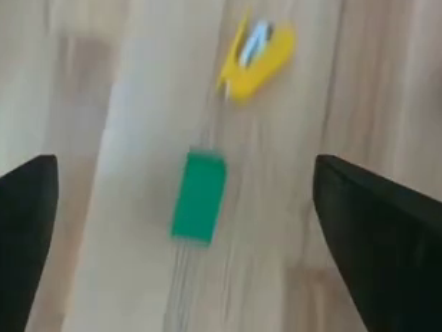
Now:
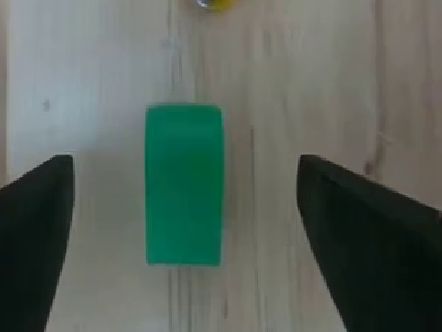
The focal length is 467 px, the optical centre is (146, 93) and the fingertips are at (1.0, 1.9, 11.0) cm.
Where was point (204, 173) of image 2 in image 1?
[213, 191]
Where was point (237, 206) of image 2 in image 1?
[225, 212]
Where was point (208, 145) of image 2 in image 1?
[217, 177]
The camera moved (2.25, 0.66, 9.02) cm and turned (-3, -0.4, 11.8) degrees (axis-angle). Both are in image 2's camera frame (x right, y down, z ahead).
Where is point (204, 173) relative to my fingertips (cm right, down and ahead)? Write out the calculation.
In image 1: (213, 191)
Lens distortion: small
Without the rotation = (213, 191) rotated by (3, 0.4, -11.8) degrees = (232, 150)
Shift in x = 232 − 204 = 28 px
Pixels from centre = 232 − 146 = 86 px
Depth = (focal length × move right − pixels from centre × move ahead) ÷ shift = (467 × 2.25 − 86 × 9.02) ÷ 28 = (1050.75 − 775.72) ÷ 28 = 275.03 ÷ 28 = 9.8 cm
Right of the camera = (x − centre x) × depth ÷ focal length = (204 − 146) × 9.8 ÷ 467 = 1.2 cm
Down from the camera = (y − centre y) × depth ÷ focal length = (173 − 93) × 9.8 ÷ 467 = 1.7 cm
Offset = (right, down, depth) − fingertips = (1.2, 1.7, 9.8) − (1.0, 1.9, 11.0) = (0.2, -0.2, -1.2) cm
Between the fingers? yes
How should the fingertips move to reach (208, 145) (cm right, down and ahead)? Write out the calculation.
In image 1: (217, 177)
Lens distortion: small
Without the rotation = (217, 177) rotated by (3, 0.4, -11.8) degrees = (233, 136)
Shift in x = 233 − 208 = 25 px
Pixels from centre = 233 − 146 = 87 px
Depth = (focal length × move right − pixels from centre × move ahead) ÷ shift = (467 × 2.25 − 87 × 9.02) ÷ 25 = (1050.75 − 784.74) ÷ 25 = 266.01 ÷ 25 = 10.6 cm
Right of the camera = (x − centre x) × depth ÷ focal length = (208 − 146) × 10.6 ÷ 467 = 1.4 cm
Down from the camera = (y − centre y) × depth ÷ focal length = (145 − 93) × 10.6 ÷ 467 = 1.2 cm
Offset = (right, down, depth) − fingertips = (1.4, 1.2, 10.6) − (1.0, 1.9, 11.0) = (0.4, -0.7, -0.4) cm
Between the fingers? yes
